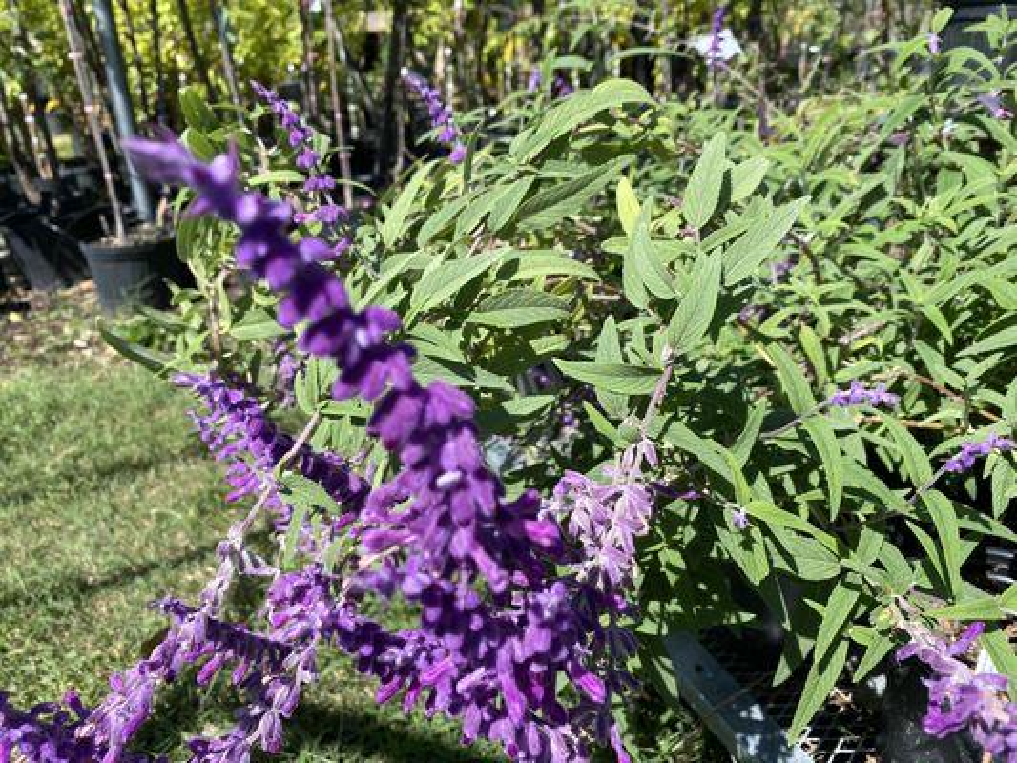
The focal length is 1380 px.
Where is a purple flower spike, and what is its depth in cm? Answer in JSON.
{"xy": [863, 397], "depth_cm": 133.2}
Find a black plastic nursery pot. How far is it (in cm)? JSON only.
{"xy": [134, 271], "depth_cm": 383.3}
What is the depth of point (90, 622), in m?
2.091
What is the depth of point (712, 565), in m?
1.464
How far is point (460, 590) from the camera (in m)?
0.989
